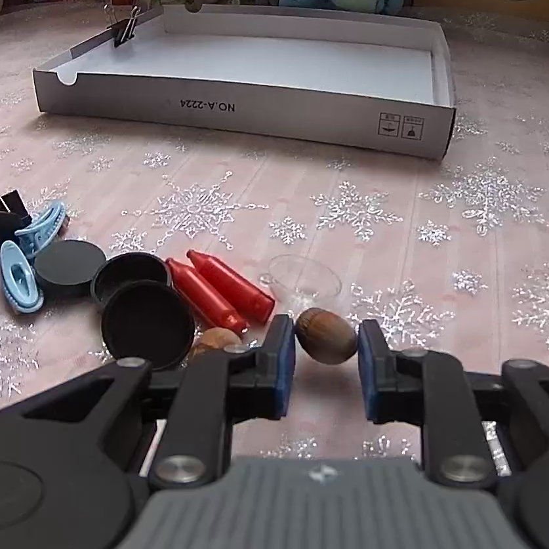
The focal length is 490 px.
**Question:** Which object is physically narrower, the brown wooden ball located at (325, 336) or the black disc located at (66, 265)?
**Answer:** brown wooden ball

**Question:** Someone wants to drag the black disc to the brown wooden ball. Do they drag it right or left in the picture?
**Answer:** right

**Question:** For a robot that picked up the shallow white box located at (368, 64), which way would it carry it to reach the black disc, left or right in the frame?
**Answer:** left

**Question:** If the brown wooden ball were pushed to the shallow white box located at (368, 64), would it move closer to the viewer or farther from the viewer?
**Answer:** farther

